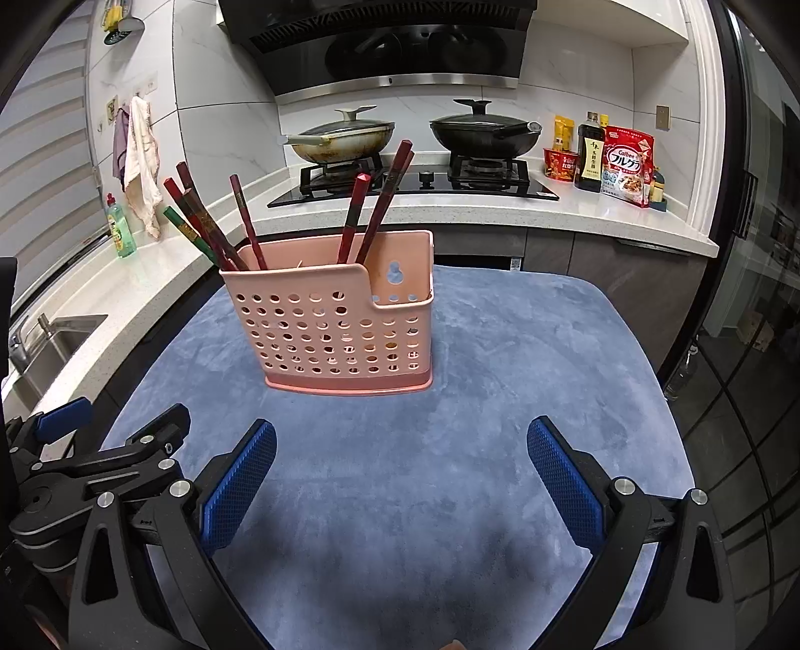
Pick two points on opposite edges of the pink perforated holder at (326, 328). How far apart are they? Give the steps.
Actual size ≈ 15.8 cm
Edges: (325, 235), (333, 394)
Size in the image = sqrt((333 - 325)^2 + (394 - 235)^2) = 159 px
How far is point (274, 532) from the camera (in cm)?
19.8
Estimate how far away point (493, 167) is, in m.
0.772
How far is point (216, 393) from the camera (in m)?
0.314
